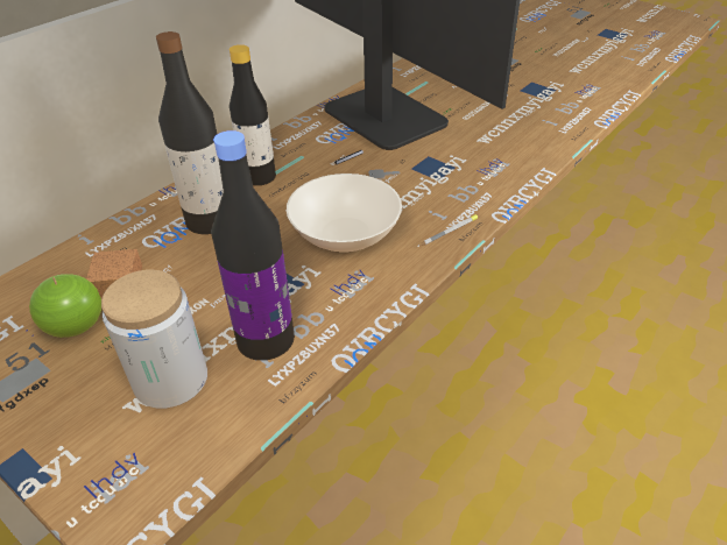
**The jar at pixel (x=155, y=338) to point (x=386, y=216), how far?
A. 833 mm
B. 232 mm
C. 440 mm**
C

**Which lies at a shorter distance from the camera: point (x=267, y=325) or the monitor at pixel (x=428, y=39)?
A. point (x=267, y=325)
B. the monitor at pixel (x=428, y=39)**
A

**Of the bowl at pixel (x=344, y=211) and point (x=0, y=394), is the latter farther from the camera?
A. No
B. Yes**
A

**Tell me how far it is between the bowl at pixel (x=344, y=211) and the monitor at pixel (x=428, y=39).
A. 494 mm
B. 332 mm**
B

